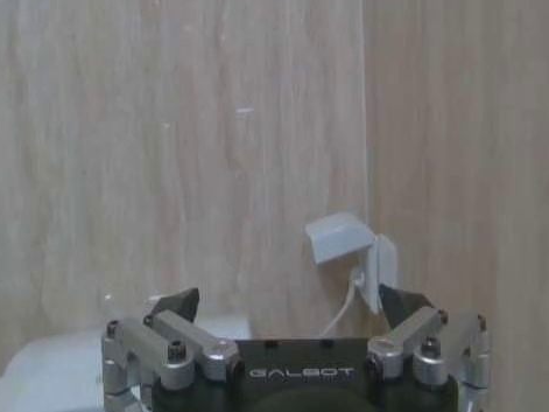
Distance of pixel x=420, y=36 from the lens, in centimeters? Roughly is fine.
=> 56
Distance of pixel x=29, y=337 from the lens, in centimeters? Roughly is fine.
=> 78
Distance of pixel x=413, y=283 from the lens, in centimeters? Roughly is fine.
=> 62
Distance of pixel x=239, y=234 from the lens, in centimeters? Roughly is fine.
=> 80
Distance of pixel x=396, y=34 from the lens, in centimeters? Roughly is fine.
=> 63
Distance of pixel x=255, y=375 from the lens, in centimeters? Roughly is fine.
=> 13
